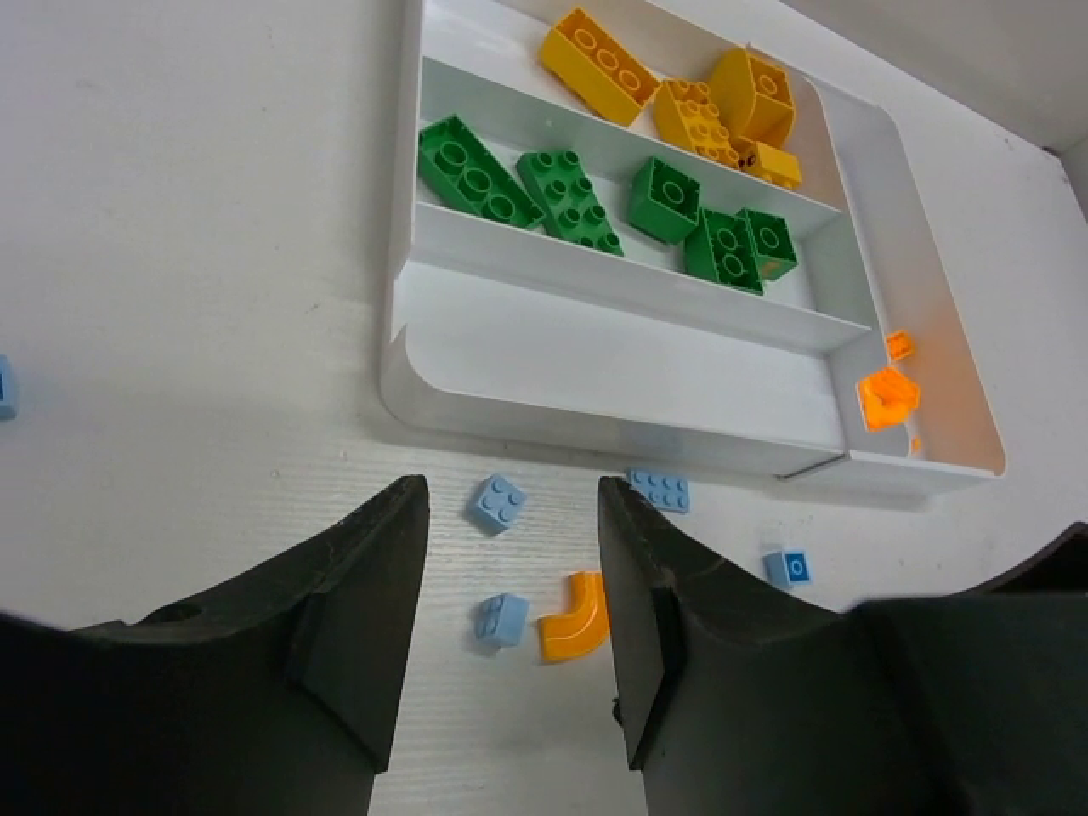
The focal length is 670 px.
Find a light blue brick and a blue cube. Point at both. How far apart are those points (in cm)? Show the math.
Light blue brick: pixel (497, 505), depth: about 25.1 cm
Blue cube: pixel (504, 612), depth: about 23.1 cm
Difference across the image: about 3.5 cm
Depth difference = 25.1 - 23.1 = 2.0 cm
Total distance = sqrt(difference across the image^2 + depth difference^2) = sqrt(3.5^2 + 2.0^2) = 4.0 cm
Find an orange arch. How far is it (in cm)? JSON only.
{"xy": [575, 633], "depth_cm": 25.1}
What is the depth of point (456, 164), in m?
0.290
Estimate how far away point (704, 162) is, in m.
0.346
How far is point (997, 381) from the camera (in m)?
0.481
